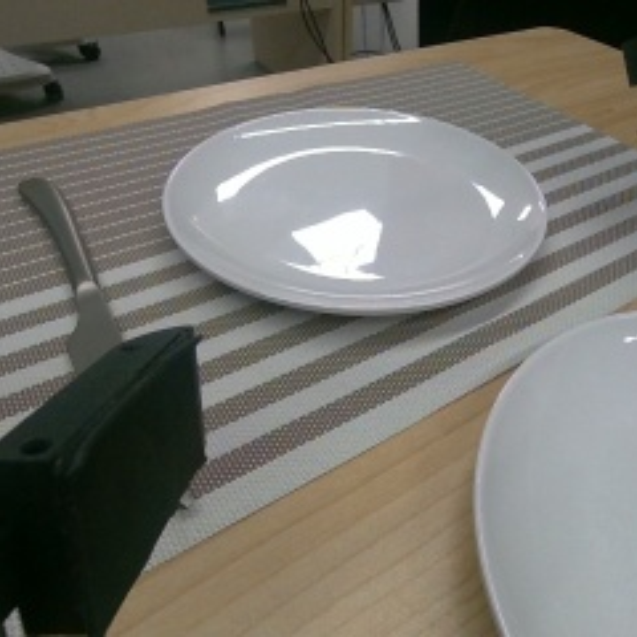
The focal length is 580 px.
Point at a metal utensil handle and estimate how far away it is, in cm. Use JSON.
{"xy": [38, 189], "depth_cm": 30.6}
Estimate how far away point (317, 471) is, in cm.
20.2
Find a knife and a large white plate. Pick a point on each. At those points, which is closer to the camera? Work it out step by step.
Knife: at (96, 335), depth ≈ 23.4 cm
Large white plate: at (354, 211), depth ≈ 31.8 cm
Compare the depths: 23.4 < 31.8
Answer: knife
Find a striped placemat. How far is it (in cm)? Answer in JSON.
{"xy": [322, 383], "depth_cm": 23.1}
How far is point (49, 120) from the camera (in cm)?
38.0
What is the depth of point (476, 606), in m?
0.172
